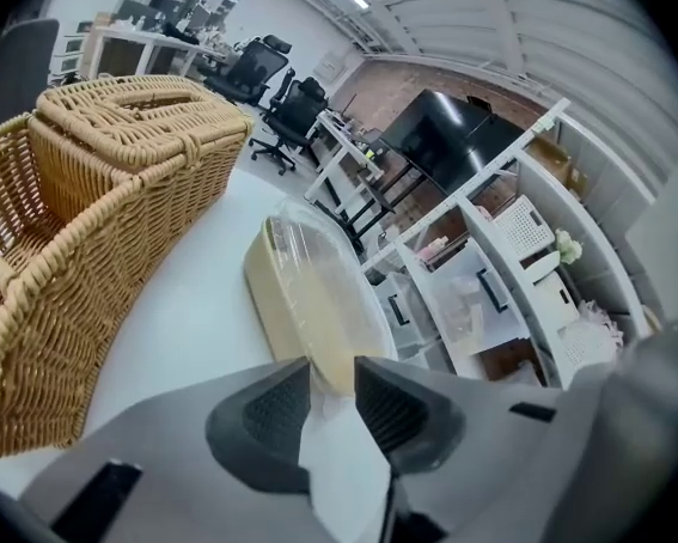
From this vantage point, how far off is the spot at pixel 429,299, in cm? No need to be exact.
75 cm
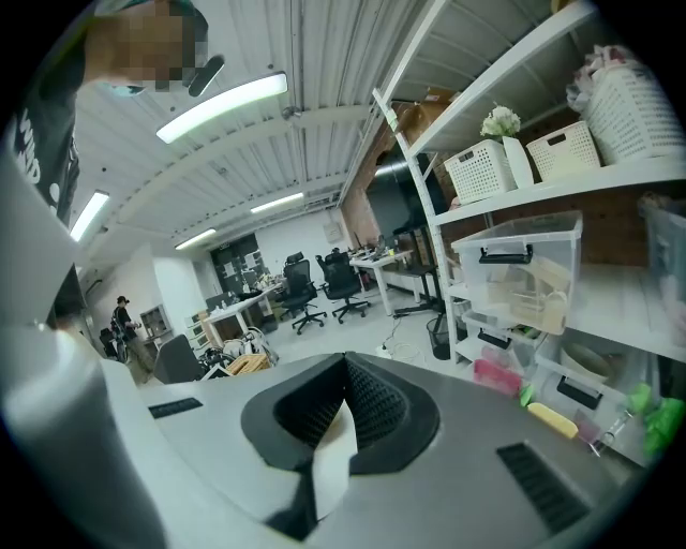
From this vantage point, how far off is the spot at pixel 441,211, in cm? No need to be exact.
90 cm
